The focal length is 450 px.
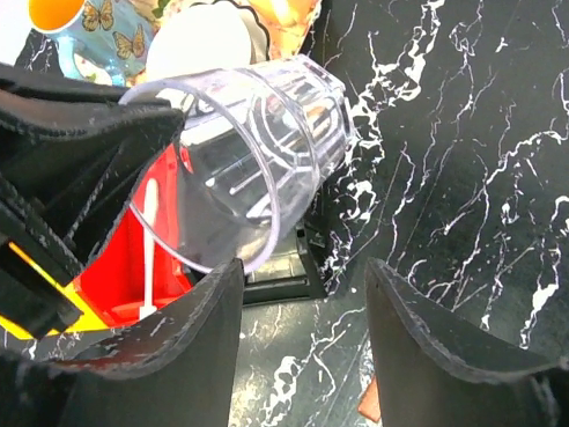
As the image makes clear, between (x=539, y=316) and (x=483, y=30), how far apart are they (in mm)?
282

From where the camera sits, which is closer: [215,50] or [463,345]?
[463,345]

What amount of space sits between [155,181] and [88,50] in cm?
36.3

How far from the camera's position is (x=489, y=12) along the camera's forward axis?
1.454 feet

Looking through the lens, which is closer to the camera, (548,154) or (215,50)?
(548,154)

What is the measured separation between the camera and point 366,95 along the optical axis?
47.2cm

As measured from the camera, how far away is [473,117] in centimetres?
43.2

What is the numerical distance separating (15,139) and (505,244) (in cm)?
39.5

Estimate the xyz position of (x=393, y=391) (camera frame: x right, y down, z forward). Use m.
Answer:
(0.024, 0.040, 0.099)

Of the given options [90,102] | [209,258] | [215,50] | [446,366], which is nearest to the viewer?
[446,366]

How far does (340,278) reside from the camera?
1.473ft

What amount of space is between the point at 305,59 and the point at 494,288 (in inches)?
11.53

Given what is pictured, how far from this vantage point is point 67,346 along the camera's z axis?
1.771ft

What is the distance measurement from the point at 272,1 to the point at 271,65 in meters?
0.252

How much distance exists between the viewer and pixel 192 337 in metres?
0.086

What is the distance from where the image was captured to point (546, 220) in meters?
0.395

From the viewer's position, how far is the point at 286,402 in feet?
1.463

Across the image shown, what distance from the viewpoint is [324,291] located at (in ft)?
1.378

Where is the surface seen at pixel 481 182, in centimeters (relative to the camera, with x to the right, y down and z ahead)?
(18.7, -3.0, 41.9)

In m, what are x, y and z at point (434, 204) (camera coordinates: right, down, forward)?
(0.145, -0.009, 0.430)

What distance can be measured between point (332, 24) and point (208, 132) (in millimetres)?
346

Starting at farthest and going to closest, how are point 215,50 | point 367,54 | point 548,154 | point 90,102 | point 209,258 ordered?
point 367,54, point 215,50, point 548,154, point 209,258, point 90,102

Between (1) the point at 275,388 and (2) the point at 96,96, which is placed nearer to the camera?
(2) the point at 96,96
